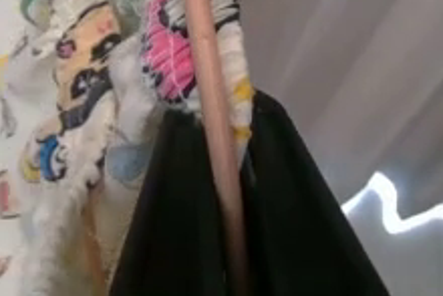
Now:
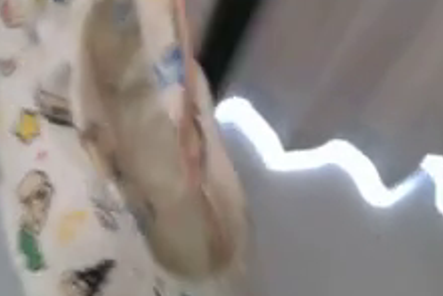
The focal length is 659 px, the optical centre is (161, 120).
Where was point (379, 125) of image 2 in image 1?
[329, 147]
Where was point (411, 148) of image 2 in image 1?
[353, 164]
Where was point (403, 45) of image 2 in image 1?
[343, 66]
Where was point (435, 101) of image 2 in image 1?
[374, 119]
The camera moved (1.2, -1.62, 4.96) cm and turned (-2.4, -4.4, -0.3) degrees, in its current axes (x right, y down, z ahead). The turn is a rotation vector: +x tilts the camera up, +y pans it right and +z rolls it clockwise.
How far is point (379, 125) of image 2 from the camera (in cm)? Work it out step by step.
In image 1: (329, 147)
Lens distortion: small
Corrected for the turn = (329, 147) rotated by (2.4, 4.4, 0.3) degrees = (384, 121)
Shift in x = 384 − 379 = 5 px, too small to triangulate
Depth ≈ 120.9 cm
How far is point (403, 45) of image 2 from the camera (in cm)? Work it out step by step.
In image 1: (343, 66)
Lens distortion: small
Corrected for the turn = (343, 66) rotated by (2.4, 4.4, 0.3) degrees = (400, 38)
Shift in y = 38 − 45 = -7 px, too small to triangulate
Depth ≈ 102.3 cm
